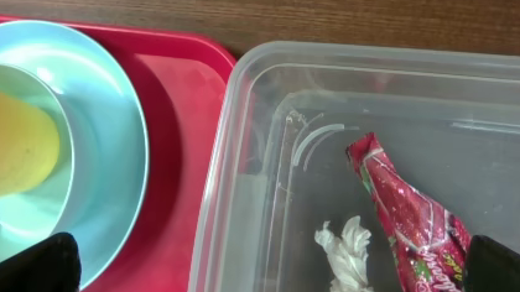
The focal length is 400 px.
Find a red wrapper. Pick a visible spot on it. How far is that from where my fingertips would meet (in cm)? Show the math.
Where the fingertips would meet: pixel (270, 253), depth ≈ 9.5 cm
Red wrapper: pixel (416, 244), depth ≈ 21.1 cm
Ahead = object depth - fingertip depth = 21.1 - 9.5 = 11.6 cm
Right of the fingertips ≈ 7.7 cm
Down from the fingertips ≈ 3.8 cm
Total distance = √(ahead² + right² + down²) = √(11.6² + 7.7² + 3.8²) = 14.4 cm
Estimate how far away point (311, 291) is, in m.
0.232
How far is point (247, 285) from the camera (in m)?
0.208
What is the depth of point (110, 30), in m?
0.260
